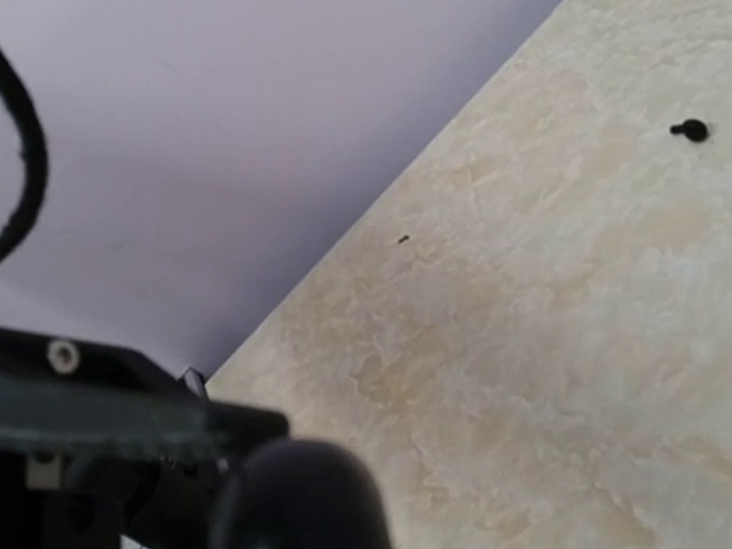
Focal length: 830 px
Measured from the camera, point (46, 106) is 672 mm away.
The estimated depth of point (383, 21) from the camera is 756 mm.
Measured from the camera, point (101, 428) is 101 mm away.
